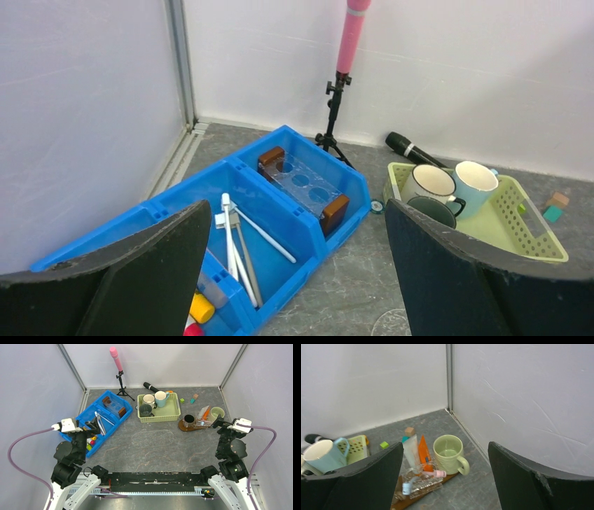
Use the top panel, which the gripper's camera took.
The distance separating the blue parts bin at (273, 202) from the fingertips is 350 millimeters.
